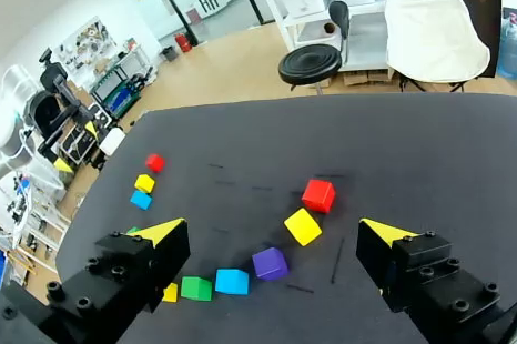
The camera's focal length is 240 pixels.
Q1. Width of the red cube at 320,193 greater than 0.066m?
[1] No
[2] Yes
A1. [1] No

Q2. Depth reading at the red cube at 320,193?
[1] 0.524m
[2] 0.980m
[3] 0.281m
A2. [3] 0.281m

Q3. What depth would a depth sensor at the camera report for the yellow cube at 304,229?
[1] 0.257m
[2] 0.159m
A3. [1] 0.257m

